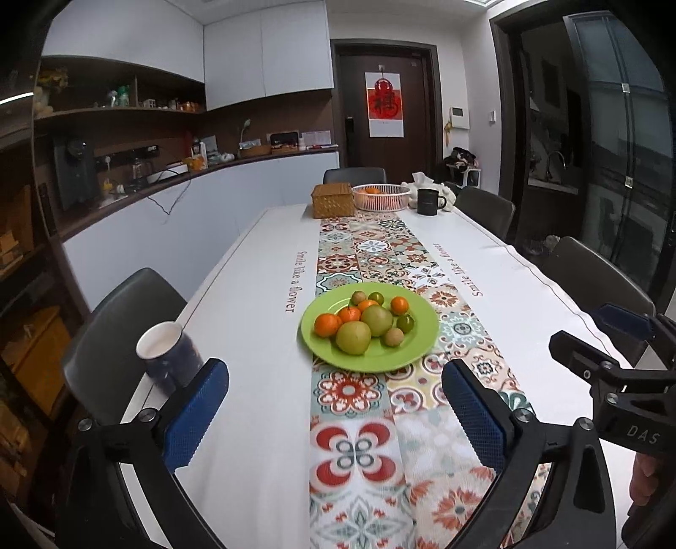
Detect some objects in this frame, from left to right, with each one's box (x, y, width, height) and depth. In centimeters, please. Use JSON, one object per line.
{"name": "dark blue mug", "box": [136, 321, 67, 75], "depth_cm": 28.1}
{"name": "green plate", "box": [300, 283, 139, 90], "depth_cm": 35.1}
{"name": "woven brown basket", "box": [311, 183, 43, 36], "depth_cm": 94.8}
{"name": "dark gray chair", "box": [323, 167, 64, 20], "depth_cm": 140.2}
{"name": "brown round fruit", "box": [335, 321, 36, 35], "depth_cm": 34.7}
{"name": "white plastic basket", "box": [353, 184, 57, 28], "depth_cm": 96.3}
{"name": "red wall calendar", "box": [365, 72, 39, 66], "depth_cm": 195.5}
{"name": "brown round fruit", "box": [383, 328, 21, 19], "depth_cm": 36.9}
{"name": "green lime", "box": [396, 314, 19, 20], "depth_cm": 39.6}
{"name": "black mug", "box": [417, 189, 30, 27], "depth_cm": 92.7}
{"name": "dark gray chair", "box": [455, 187, 60, 53], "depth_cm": 79.6}

